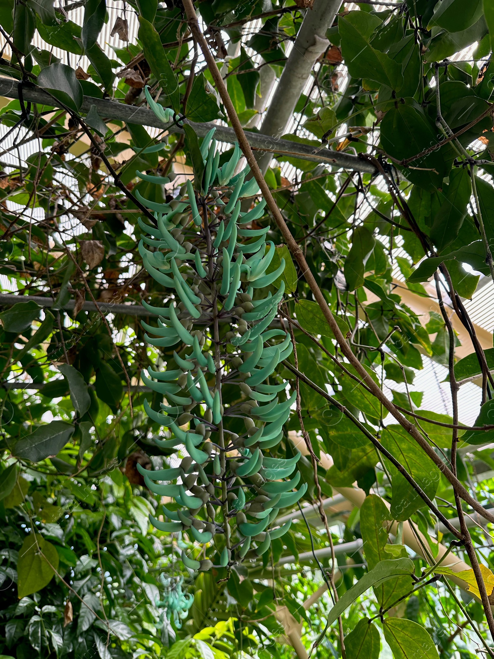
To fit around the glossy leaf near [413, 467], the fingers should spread 6.7 cm.
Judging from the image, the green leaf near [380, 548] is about 15.6 cm long.
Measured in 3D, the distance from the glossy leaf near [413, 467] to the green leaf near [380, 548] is 12.6 cm.
